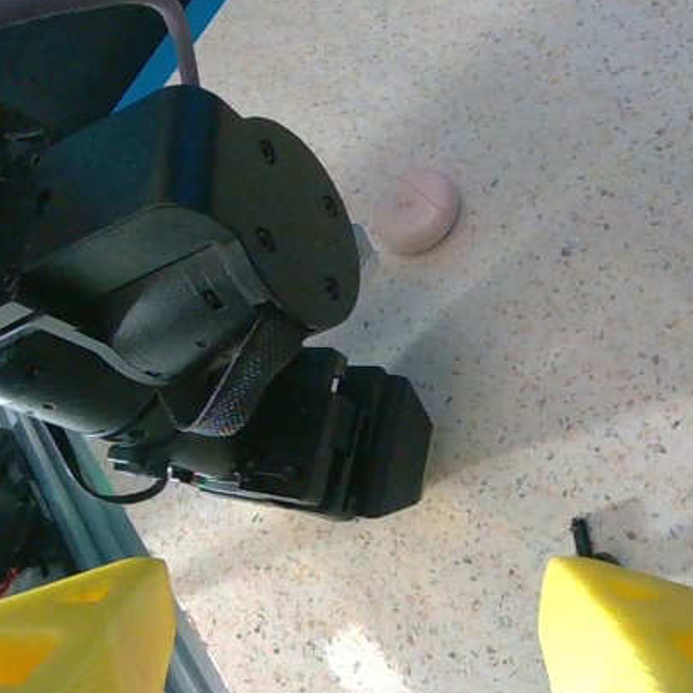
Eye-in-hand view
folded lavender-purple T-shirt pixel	not visible
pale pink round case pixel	(x=418, y=208)
